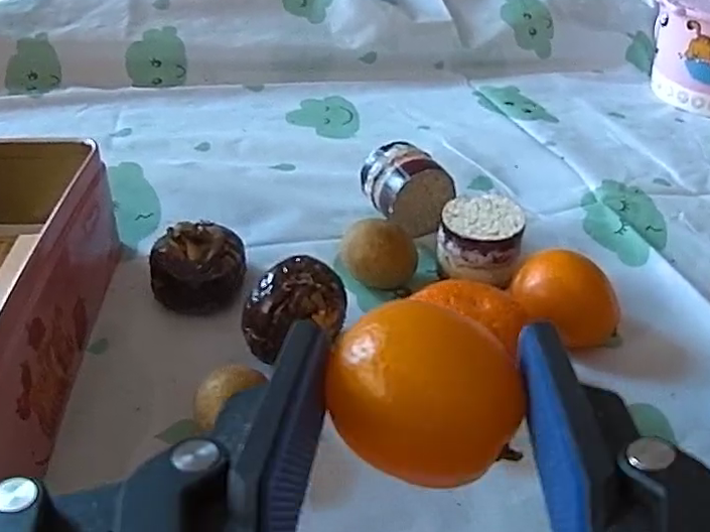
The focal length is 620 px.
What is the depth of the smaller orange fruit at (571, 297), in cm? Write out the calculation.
Real size ≈ 4.1 cm
Endpoints: (523, 261), (615, 331)
Size in the image = √((615 - 523)² + (331 - 261)²) = 116 px
Depth = focal length · real size / size in the image = 620 · 4.1 / 116 = 21.9 cm
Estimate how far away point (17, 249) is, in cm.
21.9
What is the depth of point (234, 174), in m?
0.294
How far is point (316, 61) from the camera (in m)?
0.420
